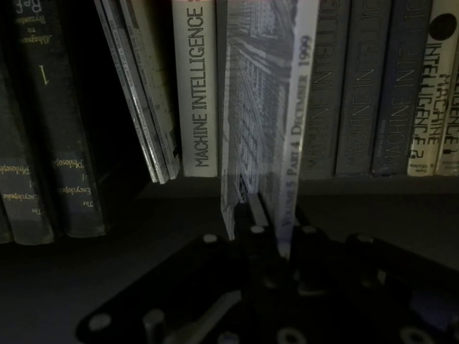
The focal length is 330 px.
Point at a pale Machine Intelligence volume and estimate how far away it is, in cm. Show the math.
Position in the image: (196, 95)
Edges: (178, 89), (216, 88)
Size in the image = √((216 − 178)² + (89 − 88)²) = 38 px
Real size ≈ 4.1 cm
Distance = focal length × real size / size in the image = 330 × 4.1 / 38 = 35.6 cm
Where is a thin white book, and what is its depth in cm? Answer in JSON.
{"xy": [284, 109], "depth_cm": 11.1}
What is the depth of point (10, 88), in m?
0.270
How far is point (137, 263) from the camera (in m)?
0.399
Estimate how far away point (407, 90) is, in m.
0.329
